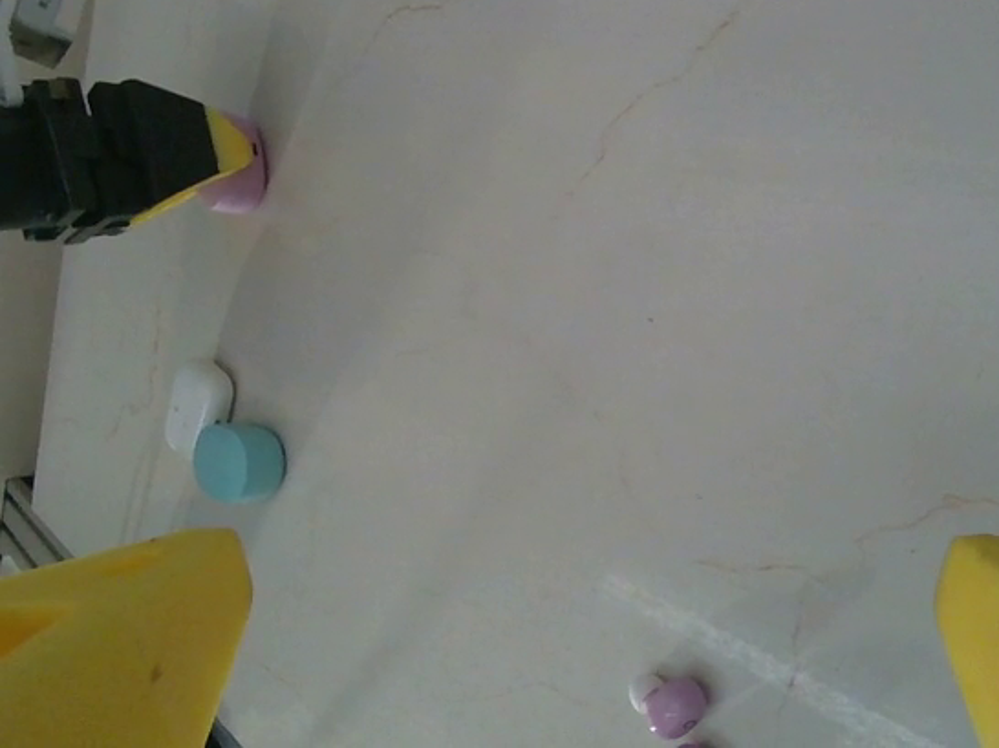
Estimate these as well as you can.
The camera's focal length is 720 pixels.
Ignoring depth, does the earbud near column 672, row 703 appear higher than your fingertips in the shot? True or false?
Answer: False
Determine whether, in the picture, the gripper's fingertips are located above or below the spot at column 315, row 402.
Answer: Below
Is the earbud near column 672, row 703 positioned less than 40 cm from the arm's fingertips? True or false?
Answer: True
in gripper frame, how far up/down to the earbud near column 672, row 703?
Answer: 14.6 cm down
